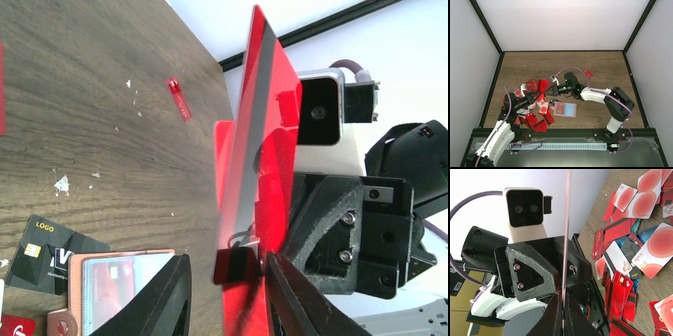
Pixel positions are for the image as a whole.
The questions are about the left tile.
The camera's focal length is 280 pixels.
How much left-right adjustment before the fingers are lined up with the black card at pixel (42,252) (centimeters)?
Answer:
Left by 14.7cm
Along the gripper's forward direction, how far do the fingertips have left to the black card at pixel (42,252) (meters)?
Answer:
0.096m
